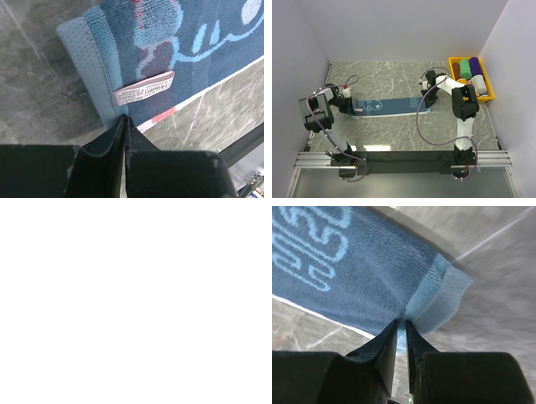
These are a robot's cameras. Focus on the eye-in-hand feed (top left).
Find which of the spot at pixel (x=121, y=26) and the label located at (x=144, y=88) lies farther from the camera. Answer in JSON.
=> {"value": "label located at (x=144, y=88)"}
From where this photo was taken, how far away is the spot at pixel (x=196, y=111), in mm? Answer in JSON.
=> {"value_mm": 212}
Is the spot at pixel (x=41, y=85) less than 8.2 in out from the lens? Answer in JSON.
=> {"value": true}
